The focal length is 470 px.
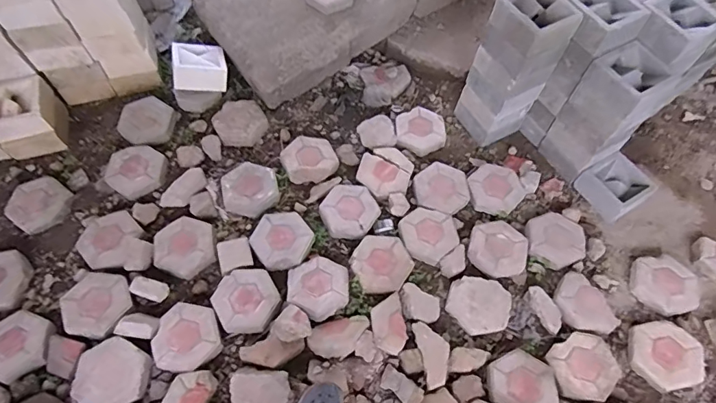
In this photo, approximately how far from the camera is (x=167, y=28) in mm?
2087

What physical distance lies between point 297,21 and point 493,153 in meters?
0.936

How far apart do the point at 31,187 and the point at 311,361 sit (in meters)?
1.134

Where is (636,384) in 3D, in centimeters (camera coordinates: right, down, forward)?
(84.2, 55.4, 142.3)

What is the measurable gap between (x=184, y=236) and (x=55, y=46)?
815 mm

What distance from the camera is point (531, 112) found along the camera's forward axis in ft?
5.867

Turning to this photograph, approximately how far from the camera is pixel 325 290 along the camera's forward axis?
4.916 ft

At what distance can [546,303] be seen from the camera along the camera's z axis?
1.541m

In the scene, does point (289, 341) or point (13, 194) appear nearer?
point (289, 341)

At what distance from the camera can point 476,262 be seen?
5.301 feet

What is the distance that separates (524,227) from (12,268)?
1.707 metres

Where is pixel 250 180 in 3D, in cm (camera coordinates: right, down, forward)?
(-38.6, -7.5, 168.9)

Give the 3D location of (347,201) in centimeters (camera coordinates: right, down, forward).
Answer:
(-3.8, 0.1, 170.0)

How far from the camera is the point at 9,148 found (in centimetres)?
168.0

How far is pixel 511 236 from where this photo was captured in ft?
5.383

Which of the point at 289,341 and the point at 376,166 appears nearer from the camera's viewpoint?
the point at 289,341

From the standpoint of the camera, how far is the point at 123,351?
1397 millimetres

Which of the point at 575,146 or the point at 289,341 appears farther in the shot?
the point at 575,146

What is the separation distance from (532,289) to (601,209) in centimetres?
41.8

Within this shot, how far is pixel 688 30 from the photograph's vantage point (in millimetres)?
1370

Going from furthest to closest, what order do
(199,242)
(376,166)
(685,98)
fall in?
(685,98), (376,166), (199,242)

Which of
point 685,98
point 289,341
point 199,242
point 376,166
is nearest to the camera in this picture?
point 289,341

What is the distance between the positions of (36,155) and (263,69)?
0.904 metres
